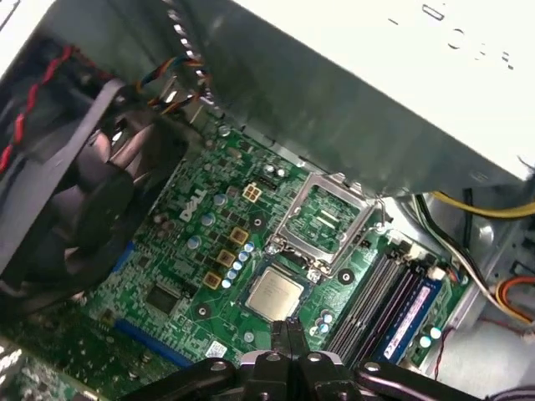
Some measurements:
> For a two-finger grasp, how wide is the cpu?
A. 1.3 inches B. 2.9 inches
A
